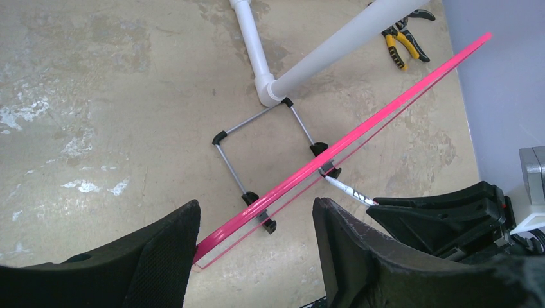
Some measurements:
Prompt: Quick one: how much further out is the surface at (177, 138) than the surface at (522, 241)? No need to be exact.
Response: About 147mm.

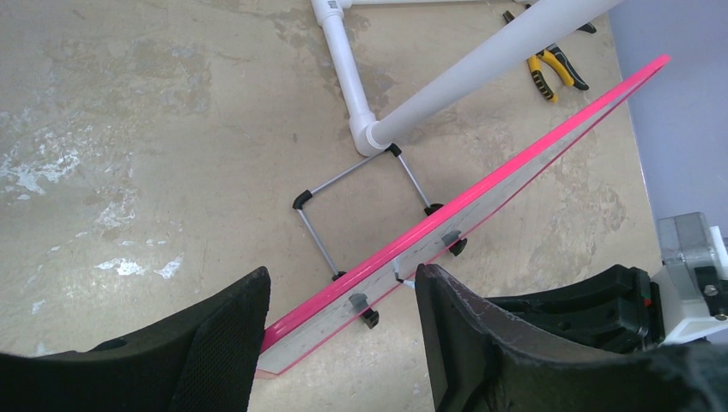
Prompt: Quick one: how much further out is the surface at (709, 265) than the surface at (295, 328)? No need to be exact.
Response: About 50mm.

